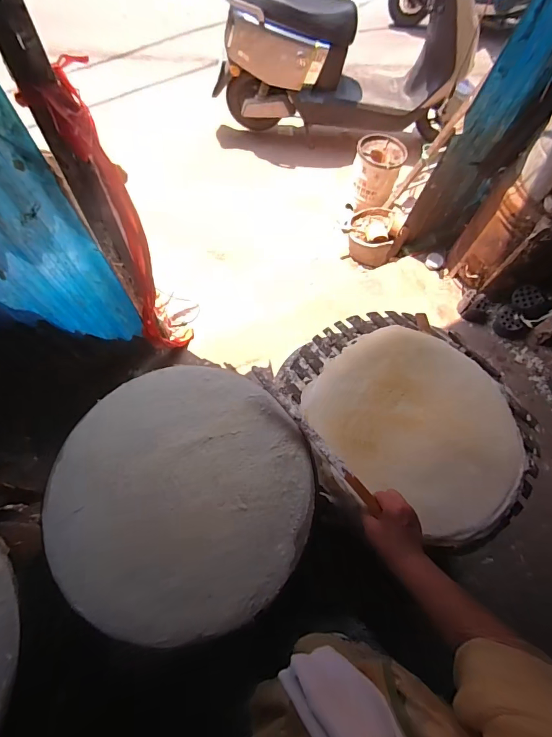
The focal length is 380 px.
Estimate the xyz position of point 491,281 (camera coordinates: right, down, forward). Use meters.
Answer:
(0.908, -0.366, 1.602)

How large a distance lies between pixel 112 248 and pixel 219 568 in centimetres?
87.3

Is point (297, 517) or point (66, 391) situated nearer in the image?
point (297, 517)

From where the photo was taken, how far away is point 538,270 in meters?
1.46

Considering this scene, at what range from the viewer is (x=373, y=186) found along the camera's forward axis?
84.91 inches

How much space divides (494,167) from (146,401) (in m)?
1.65

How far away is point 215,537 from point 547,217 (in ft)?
4.73

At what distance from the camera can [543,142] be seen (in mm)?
1216

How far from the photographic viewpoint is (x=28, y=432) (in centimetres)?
121.6

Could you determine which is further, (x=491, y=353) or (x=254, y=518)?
(x=491, y=353)

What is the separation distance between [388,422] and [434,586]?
0.28 metres

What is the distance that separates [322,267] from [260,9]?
53.21 inches

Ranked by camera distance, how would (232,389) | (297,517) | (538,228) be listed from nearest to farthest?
(297,517), (232,389), (538,228)

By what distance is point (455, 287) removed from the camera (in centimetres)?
171.6

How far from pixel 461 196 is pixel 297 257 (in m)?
0.86

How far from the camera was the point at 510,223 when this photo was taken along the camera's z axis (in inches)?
54.55

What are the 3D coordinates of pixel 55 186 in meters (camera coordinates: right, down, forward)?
(-0.448, -0.370, 0.772)

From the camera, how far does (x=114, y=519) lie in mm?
515

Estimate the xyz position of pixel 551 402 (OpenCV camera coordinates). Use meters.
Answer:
(1.090, 0.136, 1.507)

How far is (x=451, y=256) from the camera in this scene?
1.71m

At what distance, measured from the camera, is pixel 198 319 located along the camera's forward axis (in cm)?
165.1

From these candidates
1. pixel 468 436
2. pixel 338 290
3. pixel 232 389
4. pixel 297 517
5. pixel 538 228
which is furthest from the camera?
pixel 338 290

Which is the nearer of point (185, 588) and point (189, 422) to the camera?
point (185, 588)
